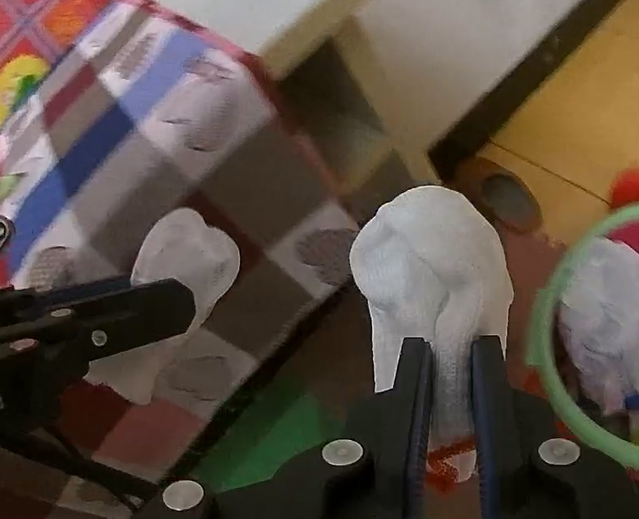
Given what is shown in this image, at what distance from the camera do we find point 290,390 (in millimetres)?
1099

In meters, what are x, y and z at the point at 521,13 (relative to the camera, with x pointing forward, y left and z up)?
(0.985, -0.426, 0.548)

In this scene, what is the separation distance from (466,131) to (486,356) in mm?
1057

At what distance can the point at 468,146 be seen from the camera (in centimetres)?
110.3

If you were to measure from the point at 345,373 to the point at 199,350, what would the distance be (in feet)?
2.284

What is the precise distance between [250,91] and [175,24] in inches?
5.73

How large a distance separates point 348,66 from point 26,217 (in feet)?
0.932

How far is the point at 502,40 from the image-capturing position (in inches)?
39.29

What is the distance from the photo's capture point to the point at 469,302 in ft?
0.402

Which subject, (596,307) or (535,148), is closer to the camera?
(596,307)

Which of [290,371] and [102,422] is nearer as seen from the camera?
[102,422]

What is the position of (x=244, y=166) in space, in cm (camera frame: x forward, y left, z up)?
(33.3, 5.0, 5.9)

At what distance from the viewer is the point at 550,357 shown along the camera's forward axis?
0.384 metres

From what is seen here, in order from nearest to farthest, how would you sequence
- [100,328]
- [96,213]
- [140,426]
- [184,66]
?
[100,328]
[96,213]
[184,66]
[140,426]

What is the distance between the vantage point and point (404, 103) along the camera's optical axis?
95.2 centimetres

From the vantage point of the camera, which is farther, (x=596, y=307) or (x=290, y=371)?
(x=290, y=371)

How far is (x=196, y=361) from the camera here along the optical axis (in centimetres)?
39.2

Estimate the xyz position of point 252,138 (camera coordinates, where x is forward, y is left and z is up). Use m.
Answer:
(0.325, 0.045, 0.075)

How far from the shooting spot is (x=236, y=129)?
317 millimetres

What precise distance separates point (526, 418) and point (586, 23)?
136.9cm

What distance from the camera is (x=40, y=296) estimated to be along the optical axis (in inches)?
6.43

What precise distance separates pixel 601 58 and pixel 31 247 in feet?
4.203

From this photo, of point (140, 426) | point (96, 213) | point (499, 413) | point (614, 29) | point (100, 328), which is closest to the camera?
point (499, 413)
